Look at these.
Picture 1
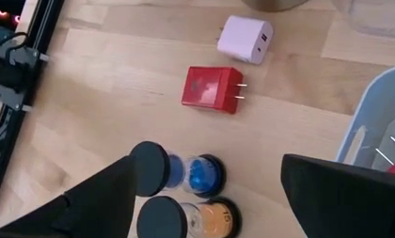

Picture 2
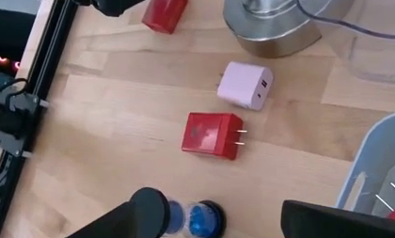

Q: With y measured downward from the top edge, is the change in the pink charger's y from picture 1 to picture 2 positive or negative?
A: positive
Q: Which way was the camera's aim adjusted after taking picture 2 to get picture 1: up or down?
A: down
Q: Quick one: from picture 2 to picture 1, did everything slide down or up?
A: up
